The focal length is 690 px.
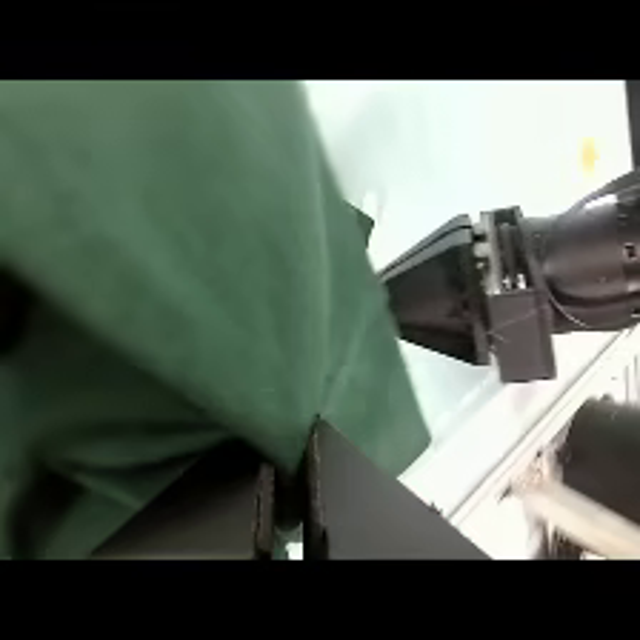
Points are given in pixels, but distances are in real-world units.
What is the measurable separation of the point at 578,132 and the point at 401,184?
0.24 meters

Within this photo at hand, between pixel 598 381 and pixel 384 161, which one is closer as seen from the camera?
pixel 384 161

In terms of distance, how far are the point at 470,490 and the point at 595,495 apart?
0.12 meters

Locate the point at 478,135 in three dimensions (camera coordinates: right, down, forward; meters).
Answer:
(0.121, -0.131, 0.459)

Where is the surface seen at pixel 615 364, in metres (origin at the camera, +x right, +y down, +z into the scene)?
(0.312, 0.033, 0.674)

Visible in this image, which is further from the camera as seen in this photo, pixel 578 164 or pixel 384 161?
pixel 578 164

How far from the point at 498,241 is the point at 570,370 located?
378 mm

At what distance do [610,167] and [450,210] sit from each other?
249 millimetres

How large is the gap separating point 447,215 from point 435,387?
114 mm

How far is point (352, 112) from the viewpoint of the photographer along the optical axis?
373 mm

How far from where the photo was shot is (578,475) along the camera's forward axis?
0.57m

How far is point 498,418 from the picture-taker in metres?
0.53

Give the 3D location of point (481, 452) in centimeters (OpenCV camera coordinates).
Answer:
(13.7, 9.1, 51.5)

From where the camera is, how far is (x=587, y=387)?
2.064ft

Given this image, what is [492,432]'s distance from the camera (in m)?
0.52

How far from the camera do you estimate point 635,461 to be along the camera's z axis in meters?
0.54

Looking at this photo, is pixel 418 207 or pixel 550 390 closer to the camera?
pixel 418 207

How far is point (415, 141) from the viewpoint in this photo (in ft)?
1.36

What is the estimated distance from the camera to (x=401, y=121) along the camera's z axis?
40.2cm

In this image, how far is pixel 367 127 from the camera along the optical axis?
15.06 inches

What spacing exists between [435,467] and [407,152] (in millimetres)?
211
